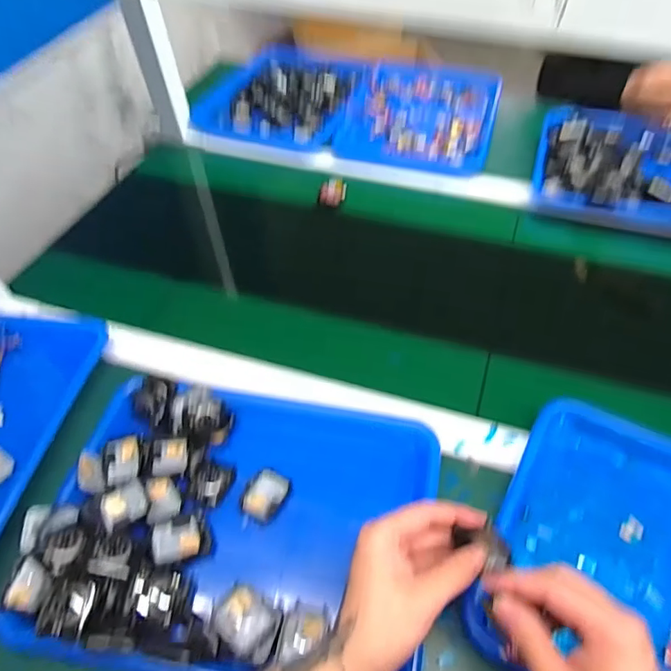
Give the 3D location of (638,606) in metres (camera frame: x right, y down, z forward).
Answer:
(0.247, 0.220, 0.395)

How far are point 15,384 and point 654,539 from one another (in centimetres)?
64.9

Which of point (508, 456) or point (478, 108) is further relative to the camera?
point (478, 108)

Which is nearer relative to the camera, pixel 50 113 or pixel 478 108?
pixel 478 108

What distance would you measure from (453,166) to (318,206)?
0.222 meters

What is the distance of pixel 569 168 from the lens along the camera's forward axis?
729mm

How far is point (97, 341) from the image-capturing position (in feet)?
1.872

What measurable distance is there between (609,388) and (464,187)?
352 millimetres

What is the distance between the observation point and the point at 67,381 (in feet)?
1.818

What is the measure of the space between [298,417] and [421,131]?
1.882ft

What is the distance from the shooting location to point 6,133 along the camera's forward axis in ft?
4.131

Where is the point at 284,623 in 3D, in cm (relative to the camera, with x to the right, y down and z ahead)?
(-4.0, 23.0, 40.3)

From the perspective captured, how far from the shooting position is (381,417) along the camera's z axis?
506 millimetres

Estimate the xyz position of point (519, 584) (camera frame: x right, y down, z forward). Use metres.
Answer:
(0.117, 0.158, 0.312)

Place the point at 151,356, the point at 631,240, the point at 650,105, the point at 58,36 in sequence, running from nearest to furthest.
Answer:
the point at 151,356
the point at 631,240
the point at 650,105
the point at 58,36

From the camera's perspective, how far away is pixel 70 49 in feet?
4.377

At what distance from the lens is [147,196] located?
886mm

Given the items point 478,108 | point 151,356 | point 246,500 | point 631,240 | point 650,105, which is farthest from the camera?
point 478,108

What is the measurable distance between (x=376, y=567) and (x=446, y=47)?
4.468 ft

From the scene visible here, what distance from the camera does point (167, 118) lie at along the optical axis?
848mm

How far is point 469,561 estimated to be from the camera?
13.17 inches

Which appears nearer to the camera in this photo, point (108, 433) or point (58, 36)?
point (108, 433)

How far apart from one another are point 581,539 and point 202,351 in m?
0.452
